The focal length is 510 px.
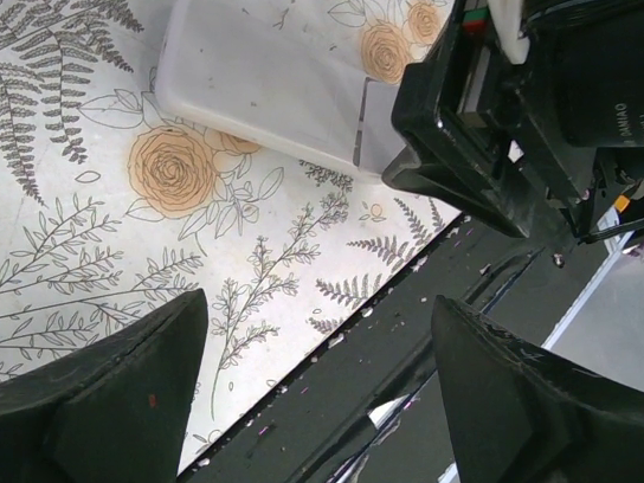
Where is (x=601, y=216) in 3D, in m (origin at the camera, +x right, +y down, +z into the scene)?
(0.227, -0.021, 0.408)

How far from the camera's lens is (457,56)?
0.474 ft

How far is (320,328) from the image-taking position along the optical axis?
267 millimetres

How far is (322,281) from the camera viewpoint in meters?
0.269

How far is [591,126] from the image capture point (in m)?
0.158

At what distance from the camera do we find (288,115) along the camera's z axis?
240 mm

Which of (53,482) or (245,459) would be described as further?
(245,459)

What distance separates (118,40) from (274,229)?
10.7 cm

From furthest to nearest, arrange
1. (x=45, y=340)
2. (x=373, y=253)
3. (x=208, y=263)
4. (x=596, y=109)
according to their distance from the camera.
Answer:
(x=373, y=253) > (x=208, y=263) > (x=45, y=340) > (x=596, y=109)

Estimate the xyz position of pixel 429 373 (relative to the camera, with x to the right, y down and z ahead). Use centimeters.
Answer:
(6.5, 8.0, 30.6)

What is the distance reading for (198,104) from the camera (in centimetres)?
21.8

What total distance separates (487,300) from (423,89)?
227 mm

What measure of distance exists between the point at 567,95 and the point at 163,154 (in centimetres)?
16.1

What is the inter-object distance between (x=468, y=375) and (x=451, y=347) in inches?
0.56

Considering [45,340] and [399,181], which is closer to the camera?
[45,340]

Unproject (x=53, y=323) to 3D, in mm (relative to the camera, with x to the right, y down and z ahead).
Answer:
(-105, 32, 199)

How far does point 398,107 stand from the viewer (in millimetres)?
151

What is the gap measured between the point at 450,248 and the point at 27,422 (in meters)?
0.287

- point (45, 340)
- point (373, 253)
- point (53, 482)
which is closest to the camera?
point (53, 482)

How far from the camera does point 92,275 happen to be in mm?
208

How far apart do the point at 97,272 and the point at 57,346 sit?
3.2 centimetres

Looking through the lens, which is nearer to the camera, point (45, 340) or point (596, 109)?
point (596, 109)

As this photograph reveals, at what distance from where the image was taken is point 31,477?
61mm
